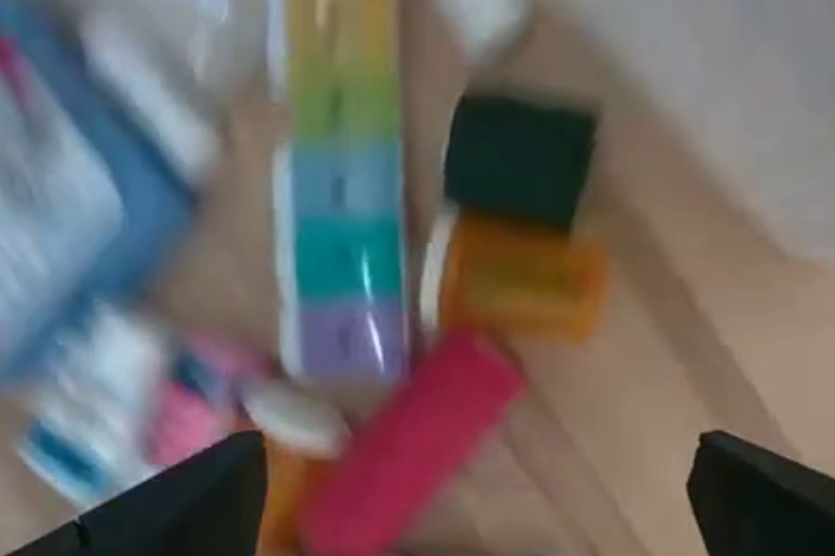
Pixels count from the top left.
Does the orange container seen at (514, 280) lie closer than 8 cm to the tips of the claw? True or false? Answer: False
